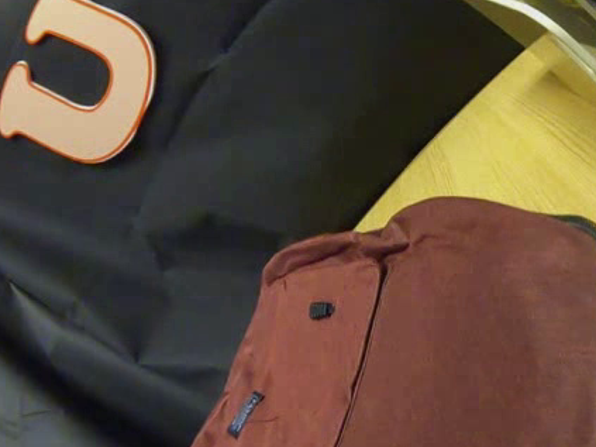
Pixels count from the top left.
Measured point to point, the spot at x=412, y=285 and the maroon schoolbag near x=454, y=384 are 8.1 cm apart.
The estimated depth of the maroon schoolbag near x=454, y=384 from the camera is 16.2 cm.
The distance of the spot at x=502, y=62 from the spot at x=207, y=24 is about 40.0 cm.
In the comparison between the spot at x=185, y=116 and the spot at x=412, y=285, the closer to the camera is the spot at x=412, y=285.
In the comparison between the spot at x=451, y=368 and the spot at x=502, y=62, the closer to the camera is the spot at x=451, y=368.
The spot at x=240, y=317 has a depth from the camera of 70.1 cm.
